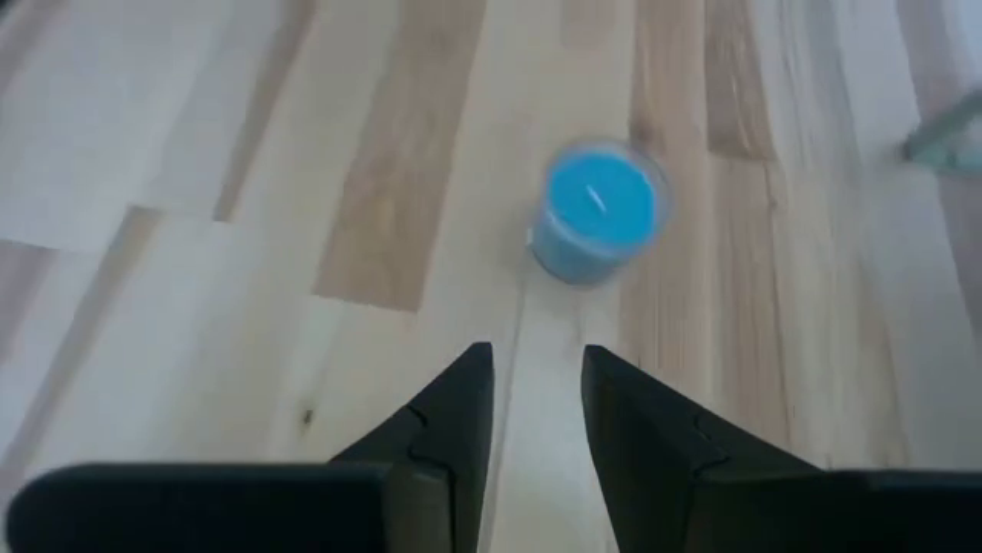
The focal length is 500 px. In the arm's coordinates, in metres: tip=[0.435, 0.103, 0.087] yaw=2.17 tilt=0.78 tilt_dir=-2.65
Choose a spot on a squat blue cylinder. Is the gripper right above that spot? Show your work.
Squat blue cylinder: pixel (605, 198)
Spot straight below the gripper: (495, 424)
Offset right in the picture ≈ 0.040 m
Offset up in the picture ≈ 0.084 m
Picture right, in the arm's axes = (cos(yaw), sin(yaw)) = (cos(2.17), sin(2.17)) = (-0.564, 0.826)
Picture up, in the arm's axes = (-sin(yaw), cos(yaw)) = (-0.826, -0.564)
Move = offset right × picture right + offset up × picture up = 0.040 × (-0.564, 0.826) + 0.084 × (-0.826, -0.564) = (-0.092, -0.014) m
New position = tip + move = (0.435, 0.103) + (-0.092, -0.014) = (0.343, 0.089) m
Distance to move = √((-0.092)² + (-0.014)²) = 0.093 m
Lined up (within 0.02 m)? 0.093 ≥ 0.02, so no
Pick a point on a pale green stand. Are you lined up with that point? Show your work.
Pale green stand: pixel (932, 151)
Spot straight below the gripper: (495, 424)
Offset right in the picture ≈ 0.238 m
Offset up in the picture ≈ 0.148 m
Picture right, in the arm's axes = (cos(yaw), sin(yaw)) = (cos(2.17), sin(2.17)) = (-0.564, 0.826)
Picture up, in the arm's axes = (-sin(yaw), cos(yaw)) = (-0.826, -0.564)
Move = offset right × picture right + offset up × picture up = 0.238 × (-0.564, 0.826) + 0.148 × (-0.826, -0.564) = (-0.256, 0.113) m
New position = tip + move = (0.435, 0.103) + (-0.256, 0.113) = (0.179, 0.216) m
Distance to move = √((-0.256)² + 0.113²) = 0.280 m
Lined up (within 0.02 m)? 0.280 ≥ 0.02, so no
